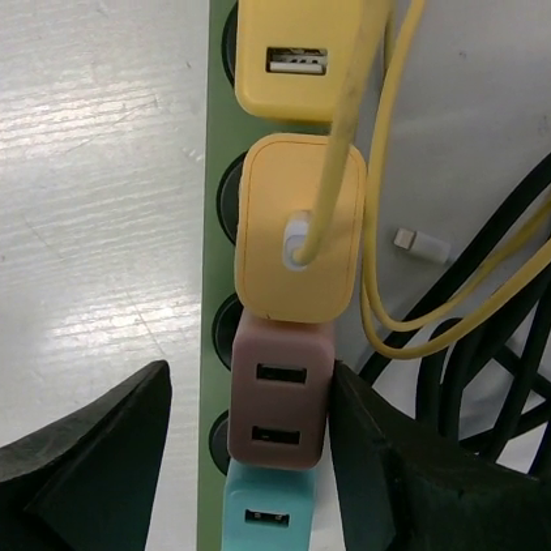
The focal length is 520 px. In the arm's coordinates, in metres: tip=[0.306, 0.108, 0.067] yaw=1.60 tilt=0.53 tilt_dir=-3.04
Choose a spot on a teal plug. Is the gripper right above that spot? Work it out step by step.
Teal plug: pixel (270, 503)
Spot straight below the gripper: (247, 374)
Gap right in the picture: about 0.008 m
Gap up in the picture: about -0.031 m
Picture right, in the arm's axes = (cos(yaw), sin(yaw)) = (cos(1.60), sin(1.60)) = (-0.029, 1.000)
Picture up, in the arm's axes = (-sin(yaw), cos(yaw)) = (-1.000, -0.029)
Move = gap right * picture right + gap up * picture up = 0.008 * (-0.029, 1.000) + (-0.031) * (-1.000, -0.029) = (0.031, 0.009) m
Target = tip + move = (0.306, 0.108) + (0.031, 0.009) = (0.337, 0.117) m
Distance to move = sqrt(0.031^2 + 0.009^2) = 0.032 m
Lined up (within 0.02 m)? 0.032 >= 0.02, so no
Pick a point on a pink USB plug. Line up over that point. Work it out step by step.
Pink USB plug: pixel (282, 359)
Spot straight below the gripper: (247, 374)
Gap right in the picture: about 0.011 m
Gap up in the picture: about 0.012 m
Picture right, in the arm's axes = (cos(yaw), sin(yaw)) = (cos(1.60), sin(1.60)) = (-0.029, 1.000)
Picture up, in the arm's axes = (-sin(yaw), cos(yaw)) = (-1.000, -0.029)
Move = gap right * picture right + gap up * picture up = 0.011 * (-0.029, 1.000) + 0.012 * (-1.000, -0.029) = (-0.012, 0.011) m
Target = tip + move = (0.306, 0.108) + (-0.012, 0.011) = (0.294, 0.119) m
Distance to move = sqrt((-0.012)^2 + 0.011^2) = 0.016 m
Lined up before moving (within 0.02 m)? 0.016 < 0.02, so yes
